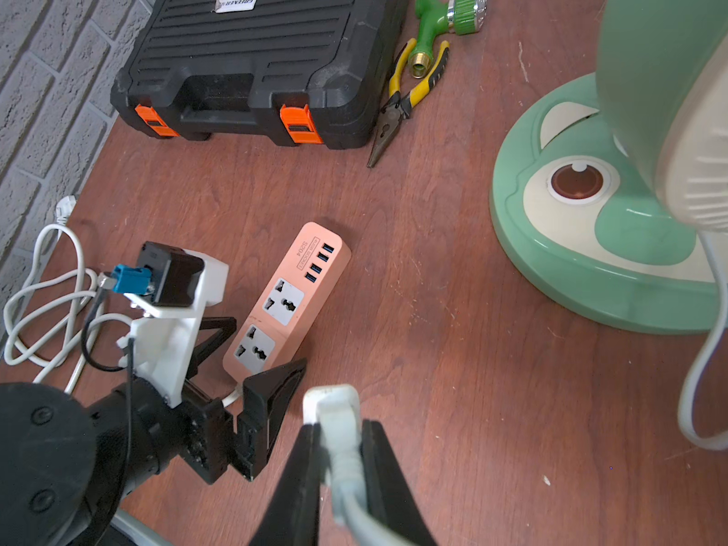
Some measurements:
(1) What's the straight distance from the plug at (x=331, y=401) over to pixel (x=57, y=325)?
Solution: It's about 0.503 metres.
(2) camera to the plug at (x=331, y=401) distance pls
Solution: It's 0.092 metres away.
(3) Which is farther from the spot the photo was taken from, pixel (x=57, y=325) or pixel (x=504, y=295)?
Solution: Pixel (x=57, y=325), I'd say.
(4) Which is closer: pixel (x=470, y=236), pixel (x=30, y=452)?
Solution: That would be pixel (x=30, y=452).
(5) please estimate depth for pixel (x=297, y=313)
Solution: I'd say 0.285 metres.
